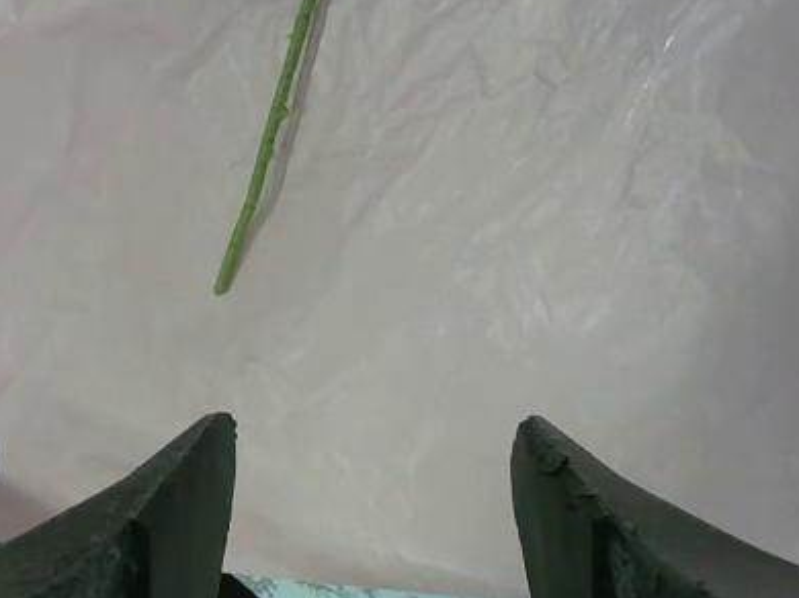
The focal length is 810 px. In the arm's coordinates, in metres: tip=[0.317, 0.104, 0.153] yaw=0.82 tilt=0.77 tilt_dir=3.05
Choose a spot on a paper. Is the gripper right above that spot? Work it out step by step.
Paper: at (664, 158)
Where the gripper would land: (588, 281)
Error right in the image ~ 0.021 m
Error up in the image ~ 0.041 m
Image right, in the arm's axes = (cos(yaw), sin(yaw)) = (cos(0.82), sin(0.82)) = (0.682, 0.731)
Image up, in the arm's axes = (-sin(yaw), cos(yaw)) = (-0.731, 0.682)
Move = error right * image right + error up * image up = 0.021 * (0.682, 0.731) + 0.041 * (-0.731, 0.682) = (-0.016, 0.043) m
New position = tip + move = (0.317, 0.104) + (-0.016, 0.043) = (0.301, 0.147) m
Length of the move = sqrt((-0.016)**2 + 0.043**2) = 0.046 m
Lined up (within 0.02 m)? 0.046 >= 0.02, so no
